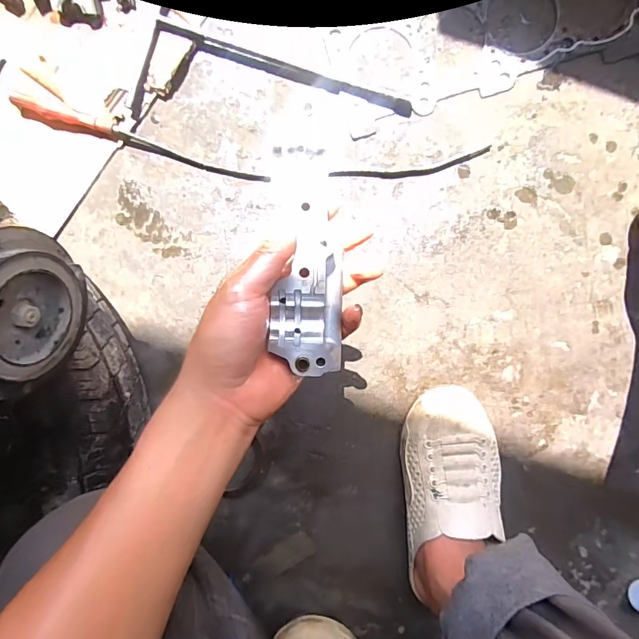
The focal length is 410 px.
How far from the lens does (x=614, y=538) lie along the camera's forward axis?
500mm

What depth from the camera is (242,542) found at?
1.662ft

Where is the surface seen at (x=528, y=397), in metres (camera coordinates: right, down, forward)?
(0.244, 0.092, 0.483)

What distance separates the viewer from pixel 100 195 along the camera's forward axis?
18.95 inches

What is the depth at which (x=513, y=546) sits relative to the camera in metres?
0.307

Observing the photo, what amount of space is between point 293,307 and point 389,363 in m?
0.238

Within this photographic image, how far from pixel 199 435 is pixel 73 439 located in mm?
198

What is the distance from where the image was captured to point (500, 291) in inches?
18.64

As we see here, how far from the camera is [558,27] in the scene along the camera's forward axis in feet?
1.483

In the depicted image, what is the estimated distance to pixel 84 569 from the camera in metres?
0.220

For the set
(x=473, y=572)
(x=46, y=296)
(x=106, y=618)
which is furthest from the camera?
(x=473, y=572)

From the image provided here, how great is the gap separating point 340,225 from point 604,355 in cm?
33.9

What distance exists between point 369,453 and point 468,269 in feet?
0.802

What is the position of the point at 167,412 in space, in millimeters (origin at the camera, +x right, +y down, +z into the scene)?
(-92, 56, 251)

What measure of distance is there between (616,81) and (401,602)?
2.123 feet

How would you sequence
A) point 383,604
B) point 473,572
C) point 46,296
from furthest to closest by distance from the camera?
point 383,604, point 473,572, point 46,296

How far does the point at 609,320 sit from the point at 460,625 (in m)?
0.365

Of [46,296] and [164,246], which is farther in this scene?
[164,246]

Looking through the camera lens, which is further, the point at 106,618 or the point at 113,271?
the point at 113,271

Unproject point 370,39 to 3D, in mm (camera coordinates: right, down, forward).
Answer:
(57, -312, 460)

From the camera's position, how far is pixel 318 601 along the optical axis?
1.677 ft

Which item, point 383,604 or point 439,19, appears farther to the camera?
point 383,604

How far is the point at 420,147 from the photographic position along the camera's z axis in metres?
0.464
